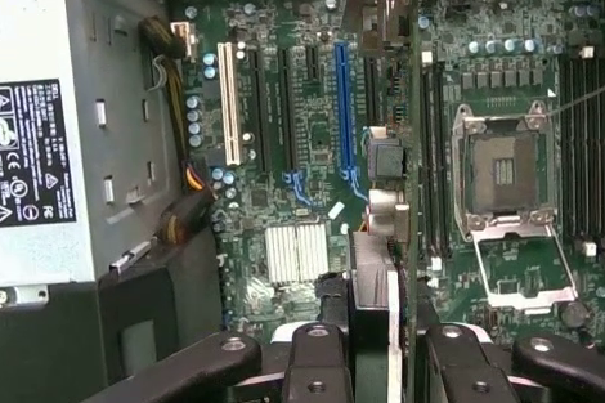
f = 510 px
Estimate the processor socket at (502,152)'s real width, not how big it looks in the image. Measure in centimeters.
About 8 centimeters.
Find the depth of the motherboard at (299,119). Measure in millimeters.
About 370 millimeters.
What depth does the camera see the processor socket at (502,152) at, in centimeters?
About 38 centimeters.
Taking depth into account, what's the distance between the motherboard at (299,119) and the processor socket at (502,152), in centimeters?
About 15 centimeters.
